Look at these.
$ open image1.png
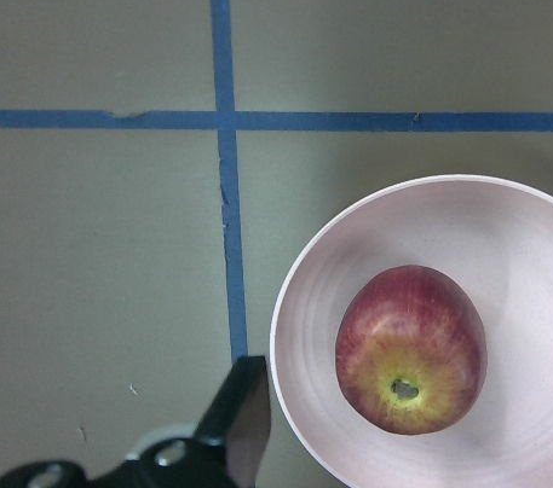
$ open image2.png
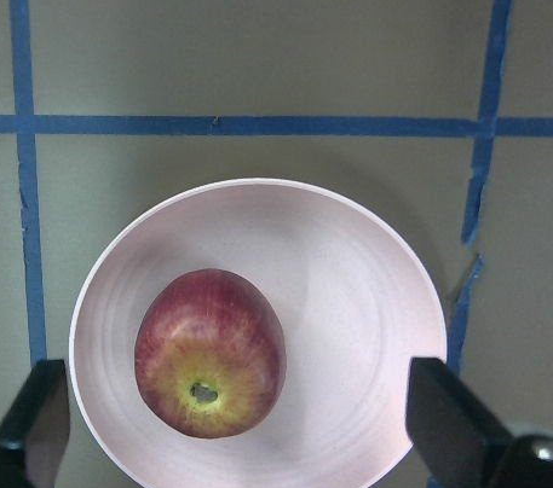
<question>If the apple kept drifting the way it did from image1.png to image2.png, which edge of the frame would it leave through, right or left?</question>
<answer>left</answer>
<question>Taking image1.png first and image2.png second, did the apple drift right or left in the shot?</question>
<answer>left</answer>
